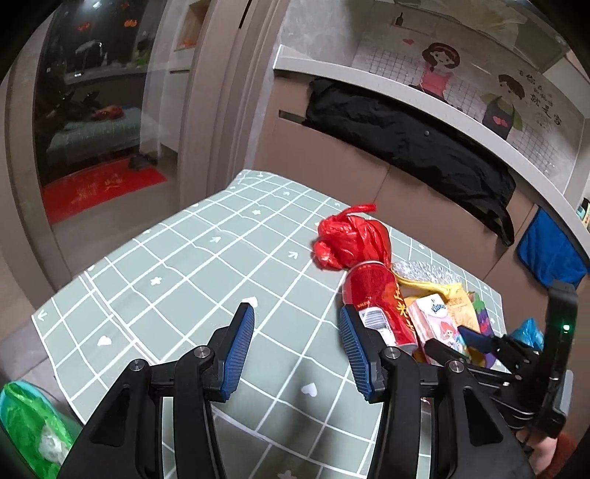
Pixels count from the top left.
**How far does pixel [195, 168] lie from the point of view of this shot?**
69.3 cm

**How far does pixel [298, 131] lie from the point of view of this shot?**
70.6 cm

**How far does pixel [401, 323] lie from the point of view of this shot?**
18.3 cm

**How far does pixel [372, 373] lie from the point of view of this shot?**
6.8 cm

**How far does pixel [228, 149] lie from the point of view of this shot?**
73.5 cm

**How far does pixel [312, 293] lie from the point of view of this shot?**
25.4 cm

